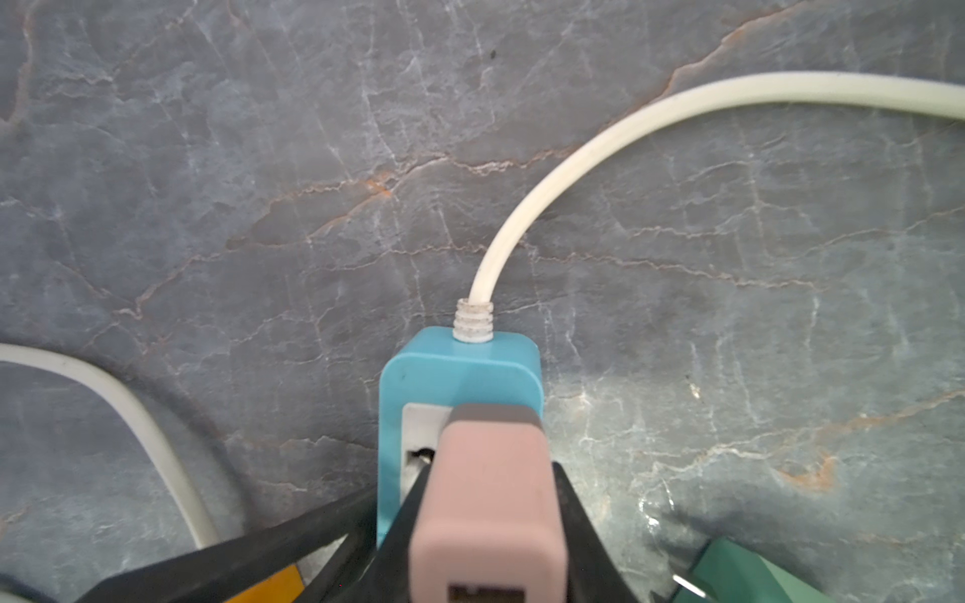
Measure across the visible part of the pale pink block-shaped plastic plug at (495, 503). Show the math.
Real size ~ 2.4 cm
Edges: (421, 503), (557, 503)
Size in pixels = 557 - 421 = 136 px
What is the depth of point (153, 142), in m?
0.139
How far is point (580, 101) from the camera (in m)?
0.114
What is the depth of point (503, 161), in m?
0.120
